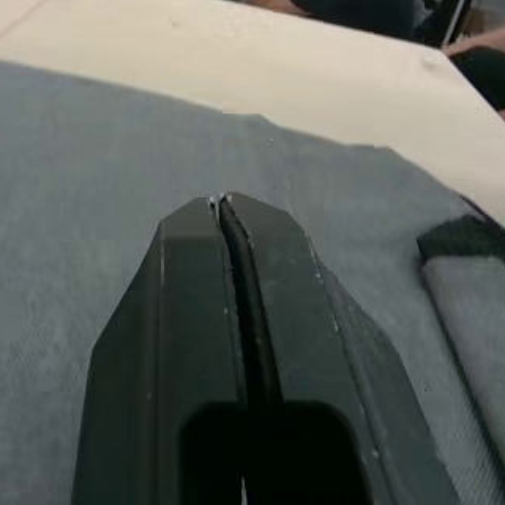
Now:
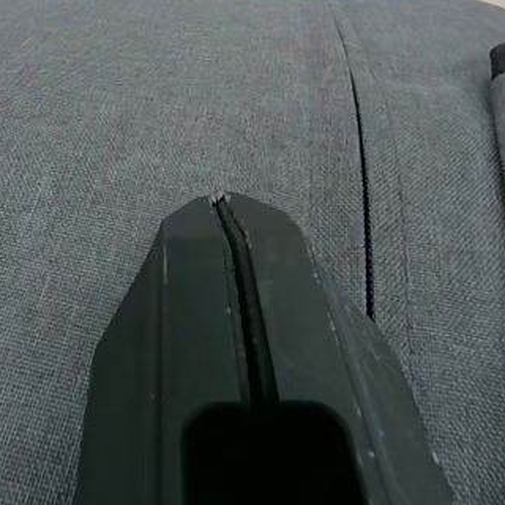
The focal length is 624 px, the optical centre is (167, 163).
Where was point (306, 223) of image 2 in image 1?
hidden
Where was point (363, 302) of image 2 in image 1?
hidden
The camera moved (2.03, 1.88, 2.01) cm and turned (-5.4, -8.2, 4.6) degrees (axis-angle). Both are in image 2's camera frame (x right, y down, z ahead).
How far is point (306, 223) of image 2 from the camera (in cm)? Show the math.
In image 1: hidden, so can't triangulate
Depth by eye ≈ 11.0 cm
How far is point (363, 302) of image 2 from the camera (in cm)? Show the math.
In image 1: hidden, so can't triangulate
Depth by eye ≈ 9.5 cm
